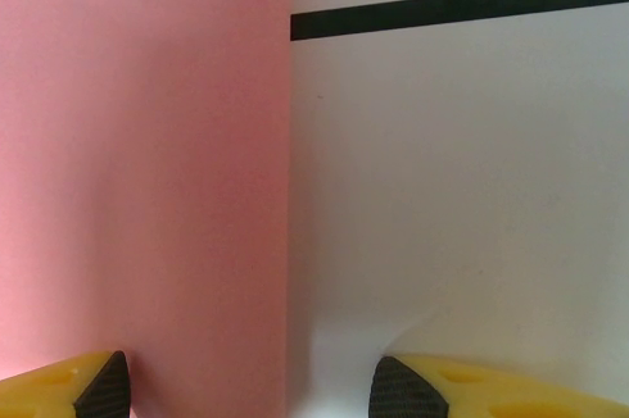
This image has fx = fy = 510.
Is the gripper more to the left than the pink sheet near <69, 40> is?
no
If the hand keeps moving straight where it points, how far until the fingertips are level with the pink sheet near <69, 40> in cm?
about 1.8 cm
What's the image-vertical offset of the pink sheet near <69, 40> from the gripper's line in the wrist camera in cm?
5.7 cm up
